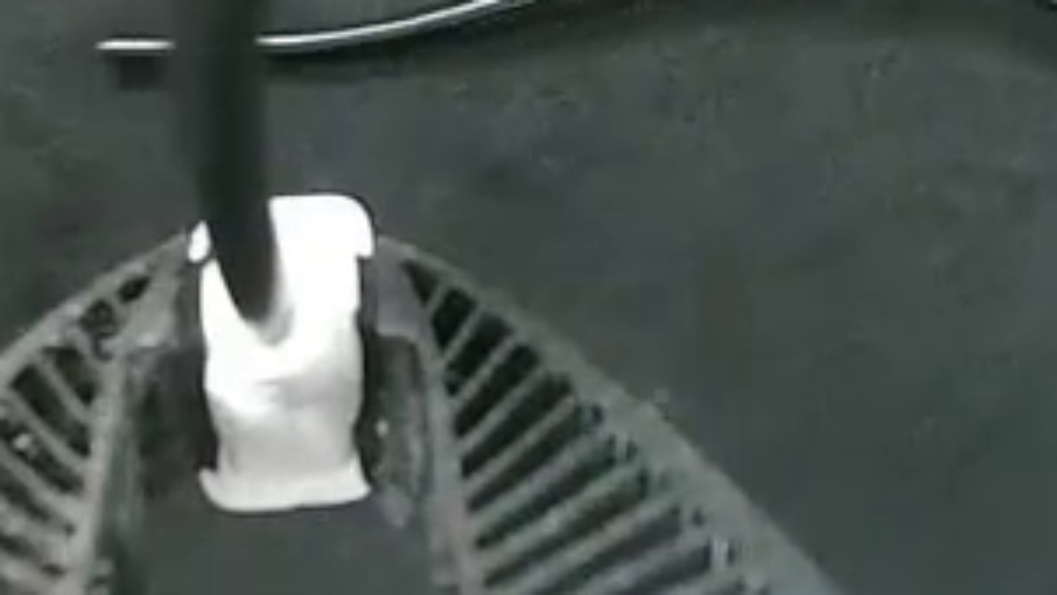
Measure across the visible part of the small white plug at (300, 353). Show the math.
True span: about 1.2 cm
Edge pixels: (204, 353), (362, 353)
Apparent span = 362 - 204 = 158 px
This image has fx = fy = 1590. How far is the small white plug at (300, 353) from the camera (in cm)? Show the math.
Depth = focal length * true span / apparent span = 1590 * 1.2 / 158 = 12.1 cm
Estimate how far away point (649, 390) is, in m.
0.195
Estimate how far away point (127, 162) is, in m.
0.207
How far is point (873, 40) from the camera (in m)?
0.205
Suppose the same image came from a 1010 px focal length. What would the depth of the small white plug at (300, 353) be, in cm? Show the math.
Depth = focal length * true span / apparent span = 1010 * 1.2 / 158 = 7.7 cm
